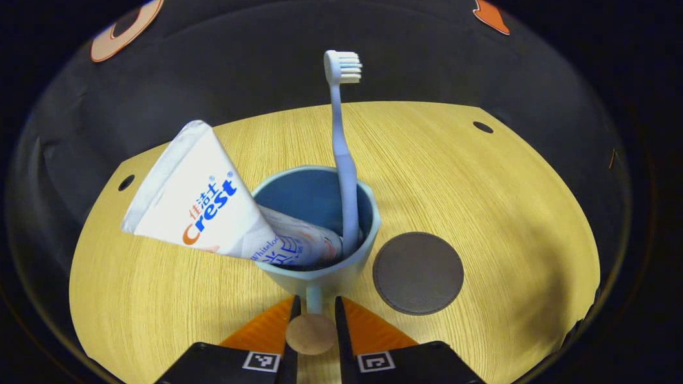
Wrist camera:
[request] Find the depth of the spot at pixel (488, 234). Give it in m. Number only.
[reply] 0.218
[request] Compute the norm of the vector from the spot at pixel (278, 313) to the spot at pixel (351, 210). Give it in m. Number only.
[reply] 0.090
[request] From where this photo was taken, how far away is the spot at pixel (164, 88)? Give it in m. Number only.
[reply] 0.285
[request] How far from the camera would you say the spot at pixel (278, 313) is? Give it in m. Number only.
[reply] 0.103
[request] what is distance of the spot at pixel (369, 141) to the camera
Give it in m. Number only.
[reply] 0.353
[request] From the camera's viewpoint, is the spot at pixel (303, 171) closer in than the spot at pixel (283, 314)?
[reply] No.
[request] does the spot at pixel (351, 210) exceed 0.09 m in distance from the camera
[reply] Yes.
